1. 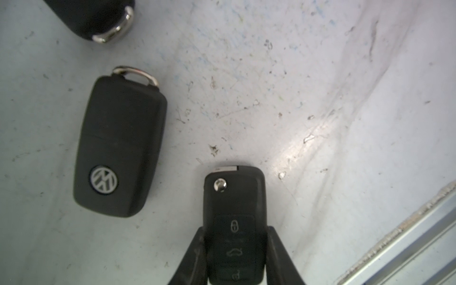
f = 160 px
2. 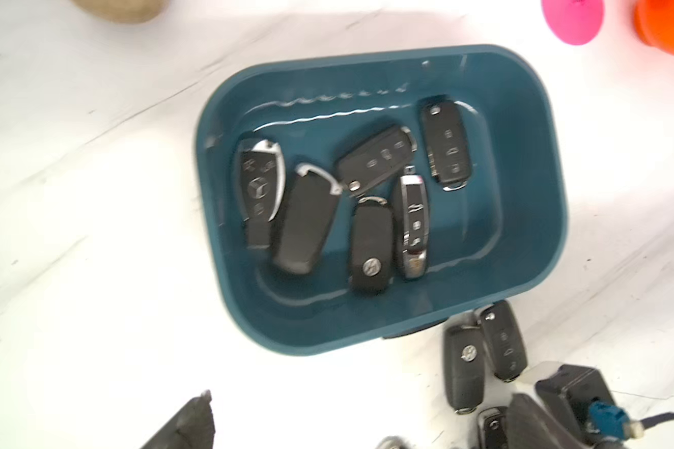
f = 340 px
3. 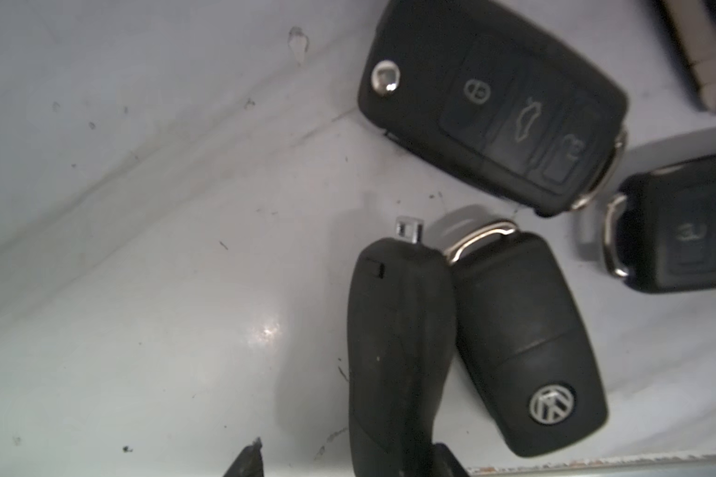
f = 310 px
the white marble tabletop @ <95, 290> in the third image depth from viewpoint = 9.9 centimeters
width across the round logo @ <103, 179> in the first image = 1.3 centimeters
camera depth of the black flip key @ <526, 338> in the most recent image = 8.5 centimeters
